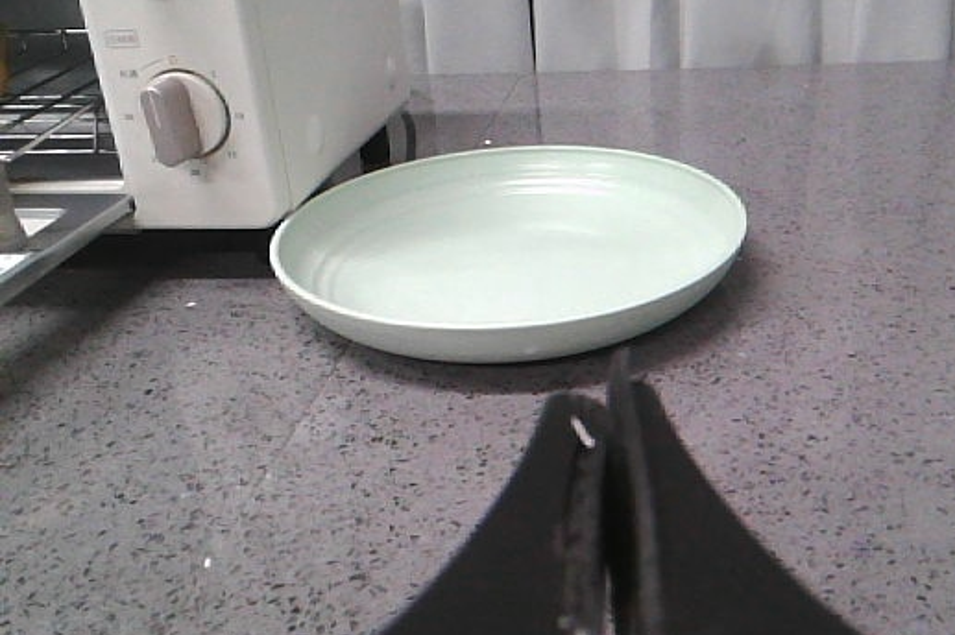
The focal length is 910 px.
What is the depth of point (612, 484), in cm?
9.3
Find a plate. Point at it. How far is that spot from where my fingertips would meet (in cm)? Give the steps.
Where the fingertips would meet: at (609, 460), depth ≈ 11.7 cm
Plate: at (510, 242), depth ≈ 41.9 cm
Ahead = object depth - fingertip depth = 41.9 - 11.7 = 30.2 cm
Right of the fingertips ≈ -3.8 cm
Down from the fingertips ≈ -1.7 cm
Straight-line distance = √(ahead² + right² + down²) = √(30.2² + (-3.8)² + (-1.7)²) = 30.5 cm
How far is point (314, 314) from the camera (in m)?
0.321
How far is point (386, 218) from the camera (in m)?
0.433
